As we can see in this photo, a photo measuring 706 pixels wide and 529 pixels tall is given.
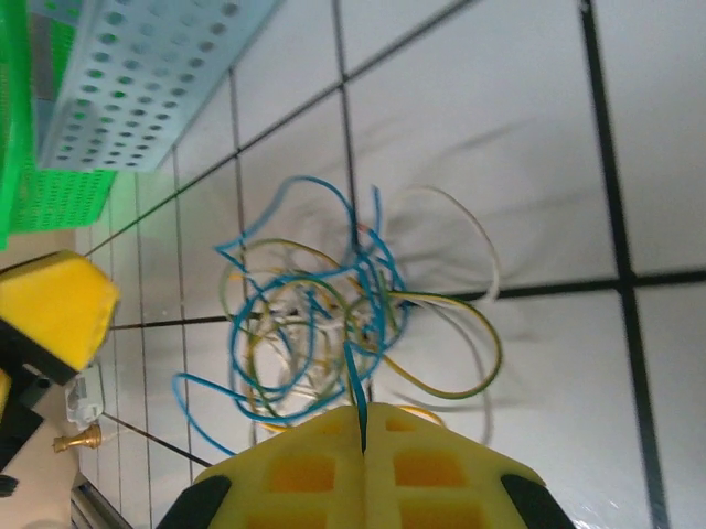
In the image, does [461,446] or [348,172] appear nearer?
[461,446]

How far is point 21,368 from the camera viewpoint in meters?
0.212

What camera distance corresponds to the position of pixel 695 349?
0.101 metres

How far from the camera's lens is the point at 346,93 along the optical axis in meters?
0.192

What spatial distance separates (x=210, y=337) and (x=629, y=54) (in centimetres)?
27.1

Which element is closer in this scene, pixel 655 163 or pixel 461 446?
pixel 461 446

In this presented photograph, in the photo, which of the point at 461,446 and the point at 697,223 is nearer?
the point at 461,446

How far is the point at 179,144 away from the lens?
1.099 ft

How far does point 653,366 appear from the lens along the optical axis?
0.353 feet

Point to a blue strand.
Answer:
(359, 392)

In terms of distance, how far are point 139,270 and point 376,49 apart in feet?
1.075

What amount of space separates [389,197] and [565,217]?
69 mm

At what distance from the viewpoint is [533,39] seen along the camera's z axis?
0.130 m

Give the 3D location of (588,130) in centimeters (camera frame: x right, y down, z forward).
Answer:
(6.5, -3.8, 11.9)

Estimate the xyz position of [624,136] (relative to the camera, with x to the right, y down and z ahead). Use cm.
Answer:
(7.1, -3.5, 11.2)

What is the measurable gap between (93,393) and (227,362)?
0.331 metres

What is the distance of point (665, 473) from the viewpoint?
0.346ft

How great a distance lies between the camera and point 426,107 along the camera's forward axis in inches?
6.28
